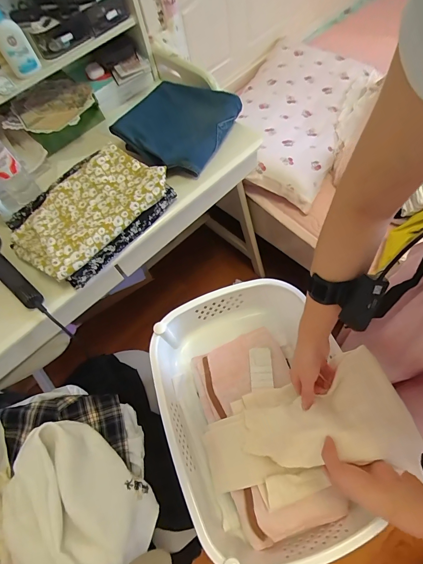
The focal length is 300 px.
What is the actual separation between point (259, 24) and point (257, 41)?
0.044 m

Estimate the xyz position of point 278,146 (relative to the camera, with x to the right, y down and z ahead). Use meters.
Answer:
(0.204, -0.408, 0.947)

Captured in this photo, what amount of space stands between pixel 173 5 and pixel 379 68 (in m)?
0.700

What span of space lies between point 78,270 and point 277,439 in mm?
468

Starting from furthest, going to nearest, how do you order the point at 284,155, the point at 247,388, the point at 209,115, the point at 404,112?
the point at 284,155 > the point at 209,115 > the point at 247,388 > the point at 404,112

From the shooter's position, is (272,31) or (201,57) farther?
(272,31)

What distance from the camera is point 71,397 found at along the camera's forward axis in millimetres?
689

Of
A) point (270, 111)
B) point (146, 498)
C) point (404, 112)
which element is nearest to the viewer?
point (404, 112)

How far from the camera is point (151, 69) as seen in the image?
0.846 meters

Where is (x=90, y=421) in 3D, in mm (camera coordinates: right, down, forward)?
(-269, 312, 668)

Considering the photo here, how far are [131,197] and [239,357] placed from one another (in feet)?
1.279

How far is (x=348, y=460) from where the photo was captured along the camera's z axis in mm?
380

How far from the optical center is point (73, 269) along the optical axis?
59.0cm

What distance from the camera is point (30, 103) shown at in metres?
0.808

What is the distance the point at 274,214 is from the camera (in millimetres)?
1030

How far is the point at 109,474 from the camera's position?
2.029ft

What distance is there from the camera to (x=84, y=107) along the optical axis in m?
0.802

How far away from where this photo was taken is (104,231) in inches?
23.88

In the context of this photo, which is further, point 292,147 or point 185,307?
point 292,147

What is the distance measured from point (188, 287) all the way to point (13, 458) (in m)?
0.893

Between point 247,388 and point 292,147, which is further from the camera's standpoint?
point 292,147

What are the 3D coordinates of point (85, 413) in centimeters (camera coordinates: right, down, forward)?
(-28.3, 29.8, 67.4)

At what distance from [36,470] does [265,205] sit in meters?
0.924
